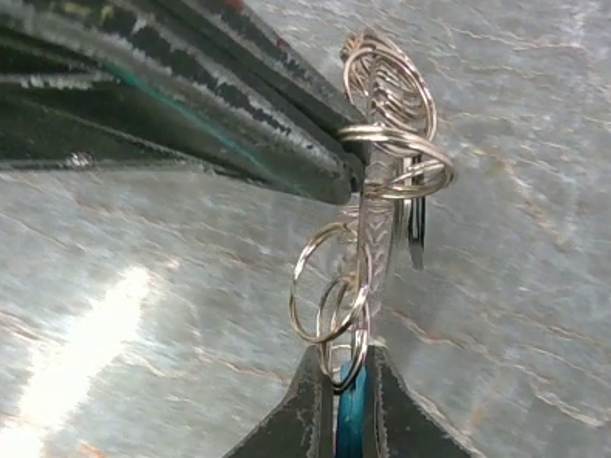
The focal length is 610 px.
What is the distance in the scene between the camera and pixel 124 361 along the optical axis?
0.265 metres

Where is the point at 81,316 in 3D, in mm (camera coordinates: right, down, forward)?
(-97, 38, 269)

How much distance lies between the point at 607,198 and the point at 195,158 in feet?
0.785

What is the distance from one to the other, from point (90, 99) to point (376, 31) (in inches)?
8.73

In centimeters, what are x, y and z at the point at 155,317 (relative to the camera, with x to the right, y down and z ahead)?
(-6.5, 3.9, 26.9)

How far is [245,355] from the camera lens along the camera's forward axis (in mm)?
265

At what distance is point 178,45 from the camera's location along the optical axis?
0.079 metres

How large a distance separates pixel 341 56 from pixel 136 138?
0.677ft

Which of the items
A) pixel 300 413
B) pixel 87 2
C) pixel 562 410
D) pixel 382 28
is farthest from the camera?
pixel 382 28

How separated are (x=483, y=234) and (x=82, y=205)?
7.12 inches

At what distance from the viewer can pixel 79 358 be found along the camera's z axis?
266mm

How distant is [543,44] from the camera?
292 millimetres

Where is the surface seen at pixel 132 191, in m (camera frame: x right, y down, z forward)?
(-0.077, -0.016, 0.280)

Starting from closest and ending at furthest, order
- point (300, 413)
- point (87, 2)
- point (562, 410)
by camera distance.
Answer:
point (87, 2) → point (300, 413) → point (562, 410)

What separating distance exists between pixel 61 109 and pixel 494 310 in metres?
0.214

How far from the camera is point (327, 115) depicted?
0.296ft

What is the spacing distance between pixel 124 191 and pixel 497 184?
0.558 ft

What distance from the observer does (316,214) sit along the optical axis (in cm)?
27.7

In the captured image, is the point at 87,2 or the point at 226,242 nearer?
the point at 87,2

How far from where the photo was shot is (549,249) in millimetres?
272

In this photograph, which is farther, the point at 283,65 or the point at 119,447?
the point at 119,447

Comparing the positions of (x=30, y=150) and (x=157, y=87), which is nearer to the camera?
(x=157, y=87)

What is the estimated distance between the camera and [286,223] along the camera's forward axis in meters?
0.276
